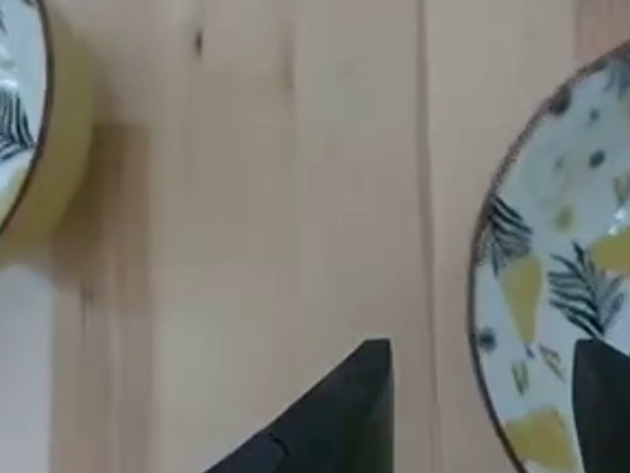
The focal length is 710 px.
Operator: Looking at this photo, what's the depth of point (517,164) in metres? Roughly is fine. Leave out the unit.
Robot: 0.14
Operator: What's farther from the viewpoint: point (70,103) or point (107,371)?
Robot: point (107,371)
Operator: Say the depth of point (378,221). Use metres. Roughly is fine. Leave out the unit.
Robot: 0.21
